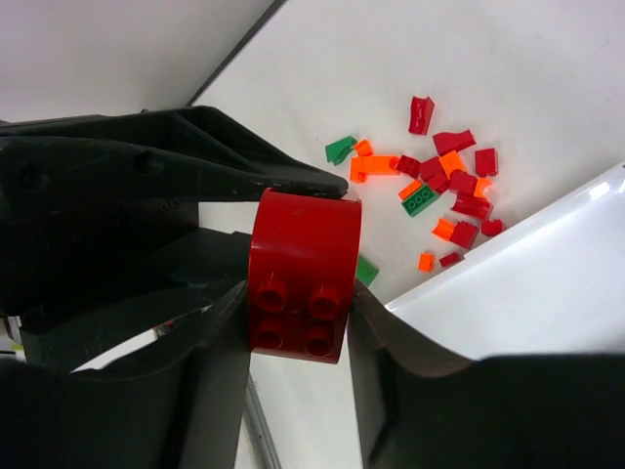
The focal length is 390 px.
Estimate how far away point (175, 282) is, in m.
0.155
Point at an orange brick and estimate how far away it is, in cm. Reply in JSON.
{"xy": [415, 185], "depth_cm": 36.1}
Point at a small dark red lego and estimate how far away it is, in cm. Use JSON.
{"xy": [447, 142], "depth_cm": 34.3}
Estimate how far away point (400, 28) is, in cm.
39.7
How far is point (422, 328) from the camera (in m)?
0.348
